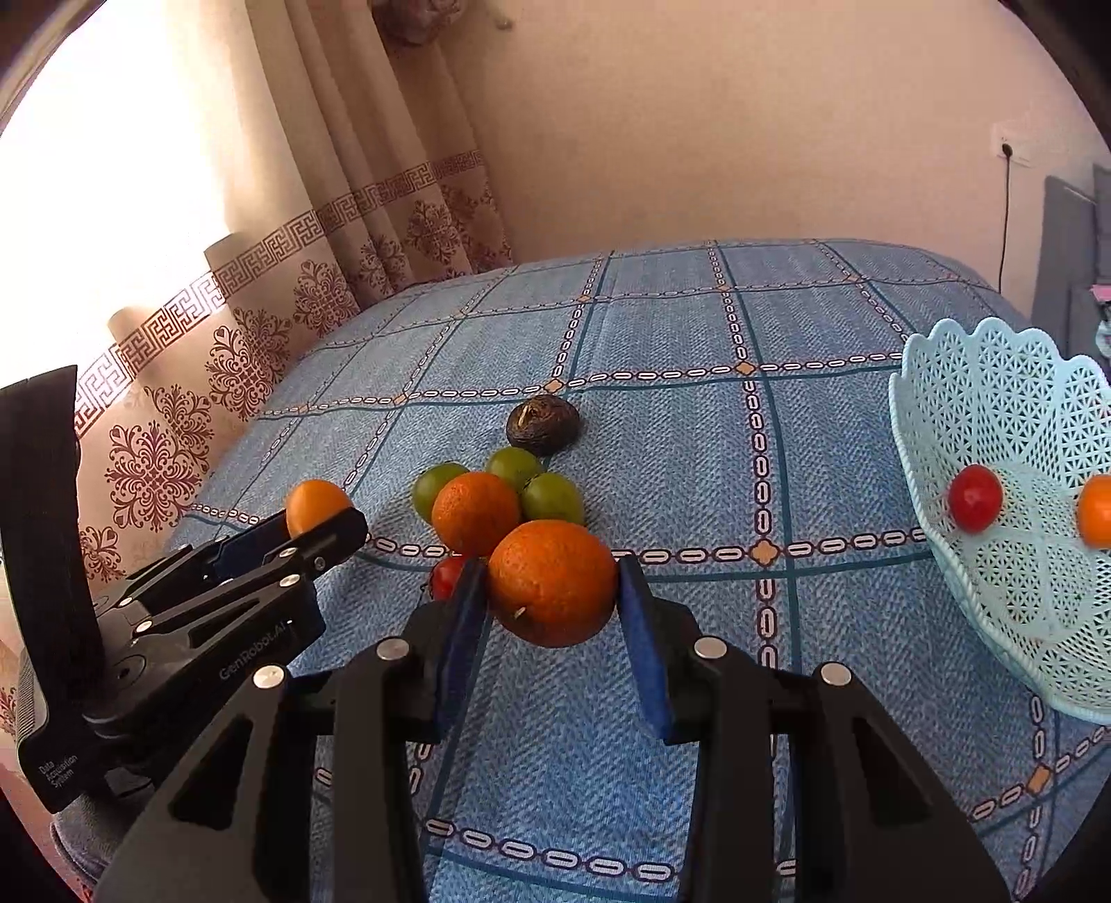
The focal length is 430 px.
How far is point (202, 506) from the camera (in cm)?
29.5
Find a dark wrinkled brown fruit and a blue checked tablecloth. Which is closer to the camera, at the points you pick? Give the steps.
Dark wrinkled brown fruit: at (544, 424), depth ≈ 23.0 cm
Blue checked tablecloth: at (625, 770), depth ≈ 11.7 cm
Comparison: 11.7 < 23.0
Closer: blue checked tablecloth
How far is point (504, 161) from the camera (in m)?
0.922
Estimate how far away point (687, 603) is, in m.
0.156
